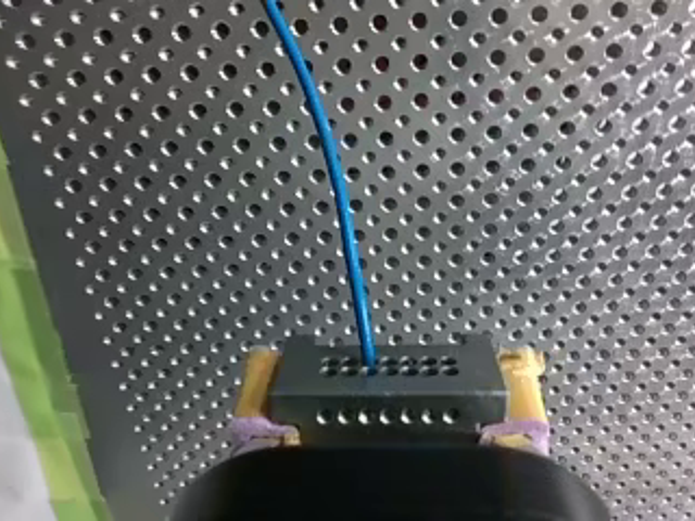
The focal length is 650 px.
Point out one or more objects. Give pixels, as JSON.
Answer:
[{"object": "dark grey connector", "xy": [387, 380]}, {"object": "blue cable", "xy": [339, 163]}]

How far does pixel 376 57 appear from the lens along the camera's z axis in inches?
13.65

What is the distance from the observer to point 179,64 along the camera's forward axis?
351 mm

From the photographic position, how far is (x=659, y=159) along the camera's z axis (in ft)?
1.209

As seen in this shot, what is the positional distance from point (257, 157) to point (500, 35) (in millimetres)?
148

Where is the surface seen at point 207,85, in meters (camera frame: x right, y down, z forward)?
(-0.074, -0.093, 0.357)

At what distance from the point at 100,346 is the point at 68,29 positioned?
20.4 cm

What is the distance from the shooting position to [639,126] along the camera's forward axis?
36.3cm

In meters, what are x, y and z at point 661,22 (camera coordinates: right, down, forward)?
(0.160, -0.121, 0.329)

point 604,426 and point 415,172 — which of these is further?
point 604,426

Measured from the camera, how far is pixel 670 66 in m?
0.345

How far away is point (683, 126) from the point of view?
0.359 meters

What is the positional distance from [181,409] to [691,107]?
38.0cm

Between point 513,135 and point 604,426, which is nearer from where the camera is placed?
point 513,135

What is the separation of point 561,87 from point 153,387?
0.331m

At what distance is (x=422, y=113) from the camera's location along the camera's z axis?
361mm

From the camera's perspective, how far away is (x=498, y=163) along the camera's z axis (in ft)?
1.233
